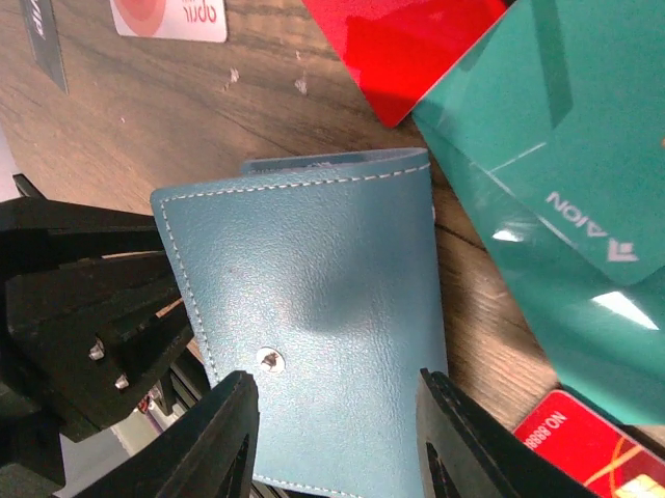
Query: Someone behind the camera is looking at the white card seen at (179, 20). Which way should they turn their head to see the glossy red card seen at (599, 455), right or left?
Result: right
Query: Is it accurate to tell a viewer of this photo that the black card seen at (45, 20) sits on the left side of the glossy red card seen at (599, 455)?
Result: yes
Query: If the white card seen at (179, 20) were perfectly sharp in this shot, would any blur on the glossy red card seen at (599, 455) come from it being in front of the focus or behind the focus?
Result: in front of the focus
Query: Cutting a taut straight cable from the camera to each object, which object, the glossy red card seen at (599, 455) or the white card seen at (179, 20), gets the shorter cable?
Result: the glossy red card
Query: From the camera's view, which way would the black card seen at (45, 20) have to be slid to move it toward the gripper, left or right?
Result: right
